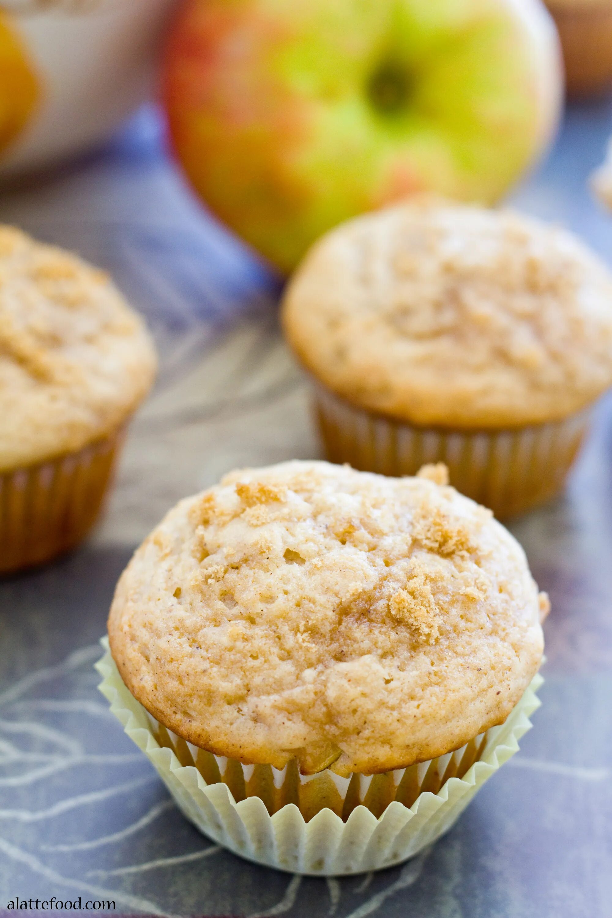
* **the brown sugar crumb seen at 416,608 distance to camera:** 9 inches
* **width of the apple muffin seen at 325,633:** 3 inches
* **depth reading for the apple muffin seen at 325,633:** 9 inches
